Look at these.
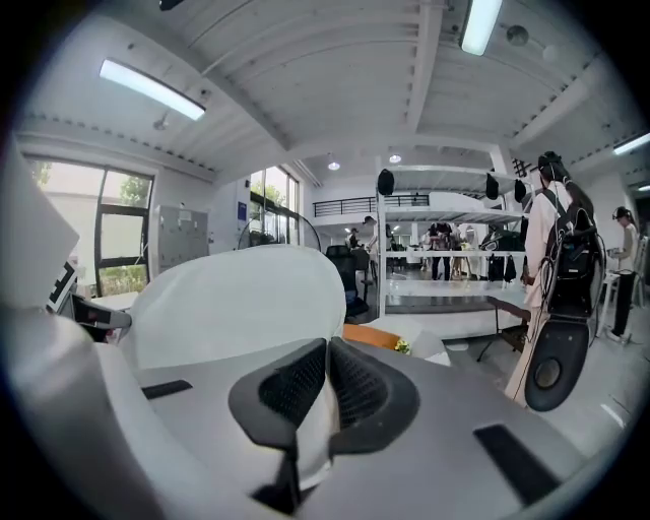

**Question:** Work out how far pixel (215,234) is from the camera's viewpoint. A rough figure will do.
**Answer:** ~9 feet.

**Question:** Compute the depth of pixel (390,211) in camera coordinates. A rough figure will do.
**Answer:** ~5 feet.

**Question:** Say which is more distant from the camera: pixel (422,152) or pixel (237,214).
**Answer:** Pixel (422,152).

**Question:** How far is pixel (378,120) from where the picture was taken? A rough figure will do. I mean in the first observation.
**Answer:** ~6 feet.

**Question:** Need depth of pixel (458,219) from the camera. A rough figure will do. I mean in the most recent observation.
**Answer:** ~6 feet.

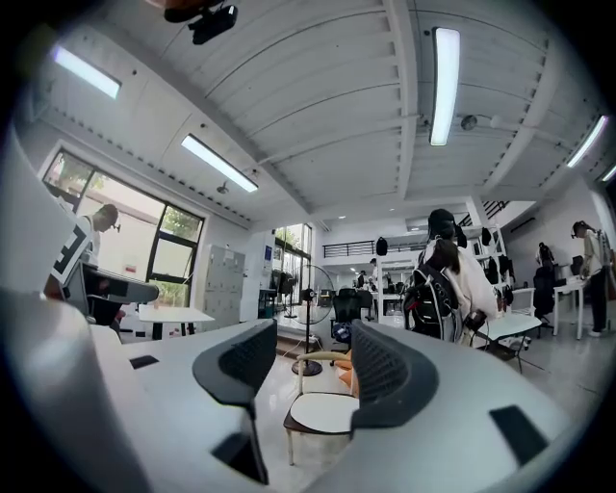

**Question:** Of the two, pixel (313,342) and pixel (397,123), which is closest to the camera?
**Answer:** Pixel (397,123).

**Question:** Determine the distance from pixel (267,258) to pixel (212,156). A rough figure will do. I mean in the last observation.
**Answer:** ~12 feet.

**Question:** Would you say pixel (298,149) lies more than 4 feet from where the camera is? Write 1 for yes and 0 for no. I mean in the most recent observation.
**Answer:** 1

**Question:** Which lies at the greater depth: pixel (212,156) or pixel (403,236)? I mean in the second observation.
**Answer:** Pixel (403,236).

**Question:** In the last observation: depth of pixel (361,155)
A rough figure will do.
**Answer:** ~6 feet.

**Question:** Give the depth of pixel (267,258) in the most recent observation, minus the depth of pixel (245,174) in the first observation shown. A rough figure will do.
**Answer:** 7 feet.

